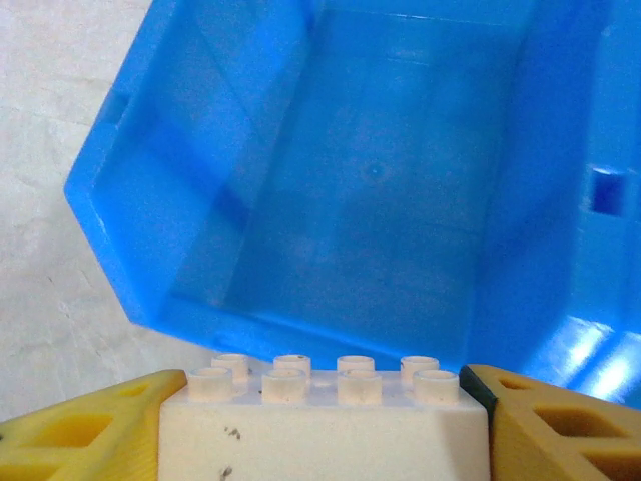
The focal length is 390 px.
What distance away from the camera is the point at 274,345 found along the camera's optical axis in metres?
0.151

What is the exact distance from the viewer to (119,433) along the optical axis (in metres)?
0.064

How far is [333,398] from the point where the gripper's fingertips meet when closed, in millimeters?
18

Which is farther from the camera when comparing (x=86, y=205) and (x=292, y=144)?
(x=292, y=144)

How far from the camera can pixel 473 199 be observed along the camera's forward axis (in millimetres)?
208

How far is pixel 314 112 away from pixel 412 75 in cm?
6.3

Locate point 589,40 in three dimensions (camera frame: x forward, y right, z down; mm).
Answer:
(114, 80, -59)

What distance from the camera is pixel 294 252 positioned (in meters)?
0.217

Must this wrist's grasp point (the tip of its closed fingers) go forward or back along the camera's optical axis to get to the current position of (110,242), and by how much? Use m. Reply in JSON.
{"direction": "forward", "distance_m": 0.037}

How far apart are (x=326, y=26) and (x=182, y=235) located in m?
0.177

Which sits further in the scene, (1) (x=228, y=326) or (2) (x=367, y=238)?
(2) (x=367, y=238)

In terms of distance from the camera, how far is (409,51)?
0.242m

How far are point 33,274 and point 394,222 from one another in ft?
0.734

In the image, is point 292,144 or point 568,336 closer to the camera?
point 568,336

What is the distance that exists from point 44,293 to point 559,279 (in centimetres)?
26.9

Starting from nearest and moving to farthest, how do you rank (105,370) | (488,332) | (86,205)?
1. (86,205)
2. (488,332)
3. (105,370)

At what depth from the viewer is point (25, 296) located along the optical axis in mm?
241

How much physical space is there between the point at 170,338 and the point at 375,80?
19.4 centimetres

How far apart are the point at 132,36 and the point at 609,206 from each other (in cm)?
31.8

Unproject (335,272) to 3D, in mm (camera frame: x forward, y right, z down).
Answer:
(211, 10, 16)

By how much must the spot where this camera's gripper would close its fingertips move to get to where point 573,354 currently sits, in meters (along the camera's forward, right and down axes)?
(0.000, 0.060, -0.008)

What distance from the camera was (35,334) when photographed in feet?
0.762

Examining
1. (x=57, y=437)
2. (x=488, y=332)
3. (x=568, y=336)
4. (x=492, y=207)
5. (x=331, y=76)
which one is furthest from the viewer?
(x=331, y=76)

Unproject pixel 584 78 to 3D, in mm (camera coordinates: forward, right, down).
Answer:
(110, 76, -46)

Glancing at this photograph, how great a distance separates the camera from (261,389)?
0.079 meters

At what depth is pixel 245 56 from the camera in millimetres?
184

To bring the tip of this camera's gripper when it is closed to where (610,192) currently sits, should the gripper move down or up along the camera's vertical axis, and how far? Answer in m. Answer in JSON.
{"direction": "up", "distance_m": 0.047}
